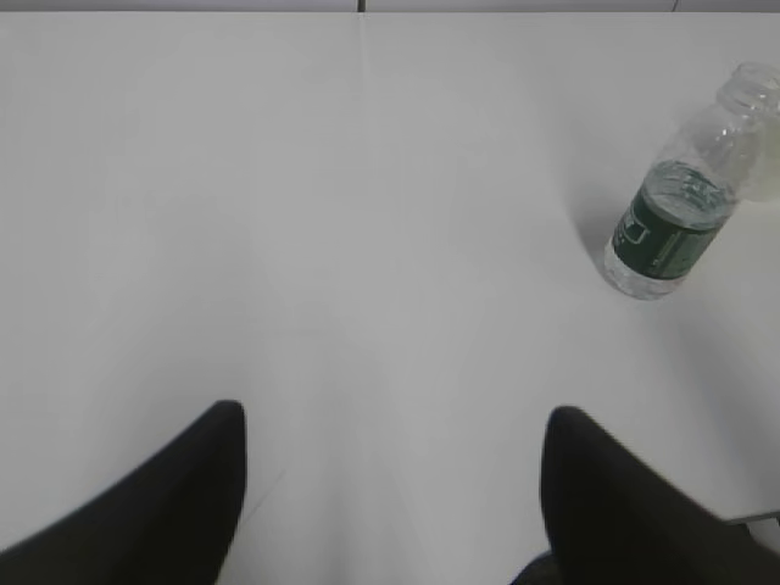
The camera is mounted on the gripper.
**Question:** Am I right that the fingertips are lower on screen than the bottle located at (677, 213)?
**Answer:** Yes.

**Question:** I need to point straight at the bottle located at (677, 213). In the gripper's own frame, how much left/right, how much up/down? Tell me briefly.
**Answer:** It's 6.9 inches right and 1.0 inches down.

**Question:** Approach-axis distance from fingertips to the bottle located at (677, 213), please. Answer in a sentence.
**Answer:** Only counting the approach direction, the bottle located at (677, 213) is forward of the fingertip plane by 10.5 inches.

